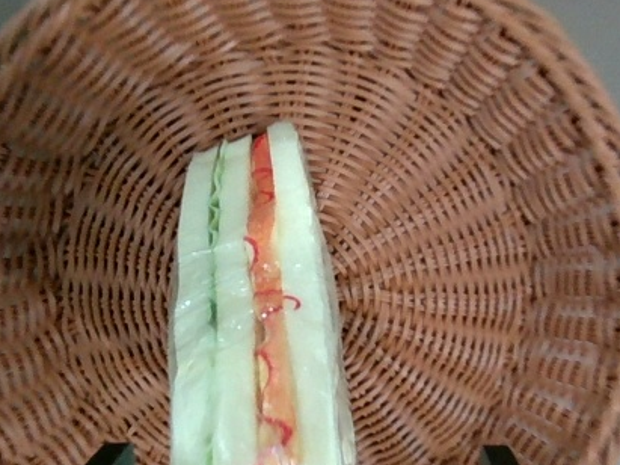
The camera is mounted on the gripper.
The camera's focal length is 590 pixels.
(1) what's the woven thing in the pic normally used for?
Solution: It's normally used for holding or carrying things like food or household items.
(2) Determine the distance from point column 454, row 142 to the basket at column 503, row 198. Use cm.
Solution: Around 3.4 cm, point to point.
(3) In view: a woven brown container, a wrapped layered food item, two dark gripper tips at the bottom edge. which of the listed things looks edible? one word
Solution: Food
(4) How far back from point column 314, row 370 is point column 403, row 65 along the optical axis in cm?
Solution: 7.9 cm more distance.
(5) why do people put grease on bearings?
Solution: Grease cuts friction and wear between the moving parts and helps keep dirt and moisture out.
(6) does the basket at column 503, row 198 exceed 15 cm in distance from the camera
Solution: Yes.
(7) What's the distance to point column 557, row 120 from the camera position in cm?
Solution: It's roughly 22.4 cm from the lens.
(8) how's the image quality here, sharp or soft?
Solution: It's a bit soft and grainy, but the main things are still easy to make out.
